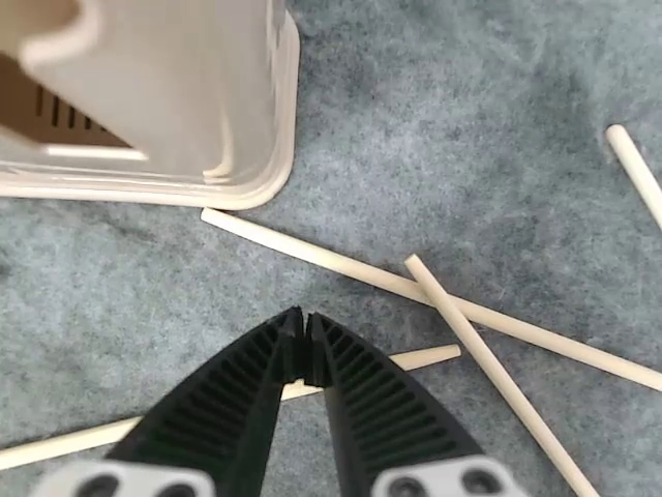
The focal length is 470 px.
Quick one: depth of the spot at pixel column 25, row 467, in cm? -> The camera is 14.0cm from the spot at pixel column 25, row 467.
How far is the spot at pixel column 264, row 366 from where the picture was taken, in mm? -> It's about 107mm away.
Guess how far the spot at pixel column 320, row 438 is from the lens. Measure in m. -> Close to 0.145m.
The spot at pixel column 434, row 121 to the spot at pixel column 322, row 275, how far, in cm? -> They're about 6.3cm apart.
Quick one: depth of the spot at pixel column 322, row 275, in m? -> Its depth is about 0.149m.
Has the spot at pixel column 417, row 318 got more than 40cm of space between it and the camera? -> No
